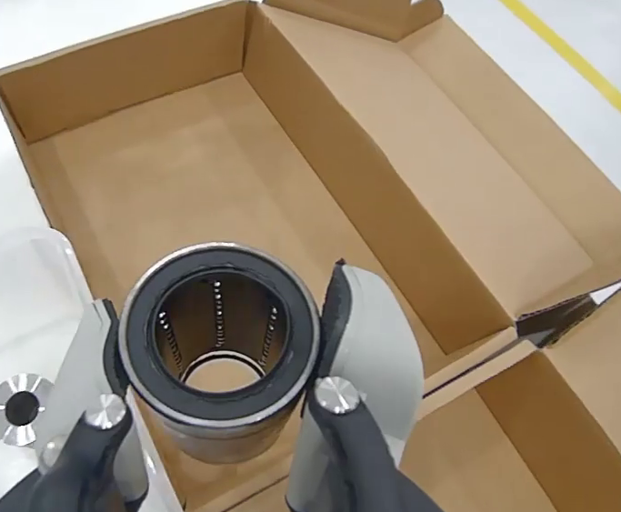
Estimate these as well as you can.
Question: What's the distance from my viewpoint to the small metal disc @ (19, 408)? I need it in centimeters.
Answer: 19.8

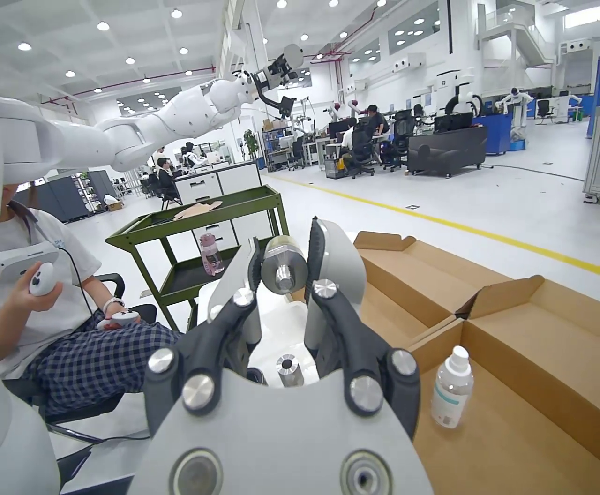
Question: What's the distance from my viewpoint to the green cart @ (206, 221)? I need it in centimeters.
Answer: 93.2

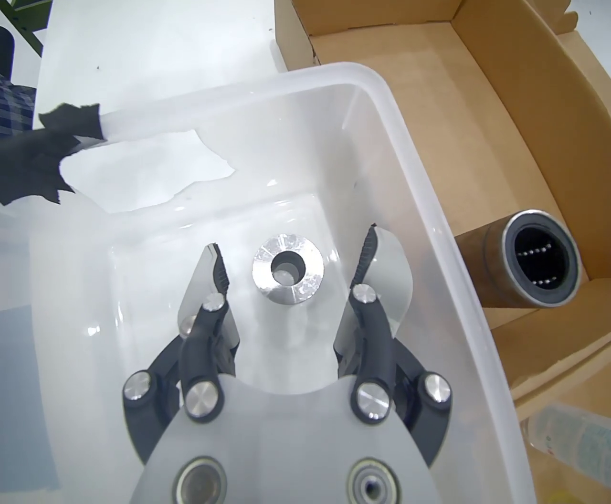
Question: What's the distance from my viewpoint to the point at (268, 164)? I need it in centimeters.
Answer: 13.7

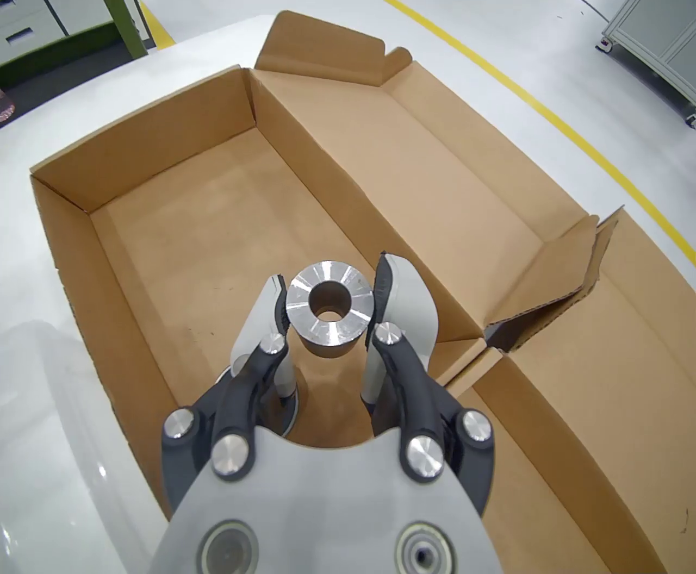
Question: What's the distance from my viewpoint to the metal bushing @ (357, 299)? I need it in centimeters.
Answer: 11.5

